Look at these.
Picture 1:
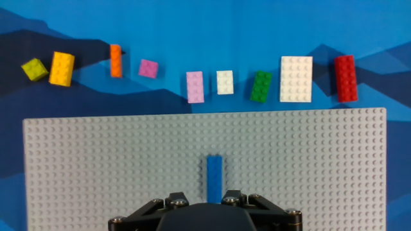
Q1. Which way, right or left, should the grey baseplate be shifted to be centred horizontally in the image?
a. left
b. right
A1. b

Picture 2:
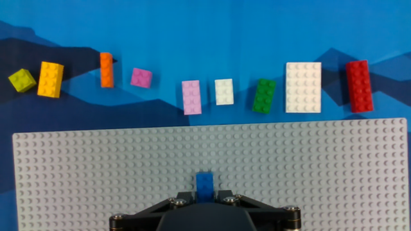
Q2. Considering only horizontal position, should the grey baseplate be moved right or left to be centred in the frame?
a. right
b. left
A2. b

